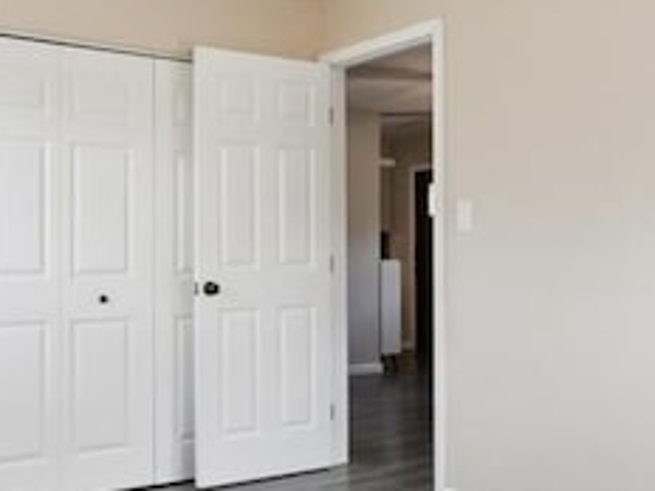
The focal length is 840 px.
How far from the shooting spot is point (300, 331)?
443 cm

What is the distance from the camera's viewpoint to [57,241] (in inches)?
150

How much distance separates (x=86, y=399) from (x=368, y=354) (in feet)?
14.3

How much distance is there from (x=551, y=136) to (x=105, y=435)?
2423 millimetres

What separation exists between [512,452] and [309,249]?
1.52 meters

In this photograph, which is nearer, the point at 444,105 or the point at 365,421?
the point at 444,105

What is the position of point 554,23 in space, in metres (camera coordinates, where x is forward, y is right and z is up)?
(3.46, 0.89, 0.88)

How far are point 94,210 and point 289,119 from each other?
3.78 feet

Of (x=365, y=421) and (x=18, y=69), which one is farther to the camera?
(x=365, y=421)

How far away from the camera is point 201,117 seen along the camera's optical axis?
4.13m

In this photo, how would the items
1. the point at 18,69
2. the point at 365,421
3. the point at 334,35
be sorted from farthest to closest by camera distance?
the point at 365,421 → the point at 334,35 → the point at 18,69

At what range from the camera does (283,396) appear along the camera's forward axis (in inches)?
171

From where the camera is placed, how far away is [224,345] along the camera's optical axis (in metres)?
4.15

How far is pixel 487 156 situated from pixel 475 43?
0.51 metres

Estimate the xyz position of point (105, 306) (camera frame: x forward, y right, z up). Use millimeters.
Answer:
(3945, -1070, -291)

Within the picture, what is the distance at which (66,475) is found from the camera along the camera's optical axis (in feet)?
12.5

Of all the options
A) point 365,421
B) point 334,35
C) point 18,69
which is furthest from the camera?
point 365,421

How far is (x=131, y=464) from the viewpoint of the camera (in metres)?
4.02

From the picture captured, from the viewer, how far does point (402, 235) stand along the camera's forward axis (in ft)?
30.7

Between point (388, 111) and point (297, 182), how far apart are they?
375cm

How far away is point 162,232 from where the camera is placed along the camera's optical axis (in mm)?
4141

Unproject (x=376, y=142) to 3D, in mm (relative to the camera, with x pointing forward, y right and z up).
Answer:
(7969, 434, 964)
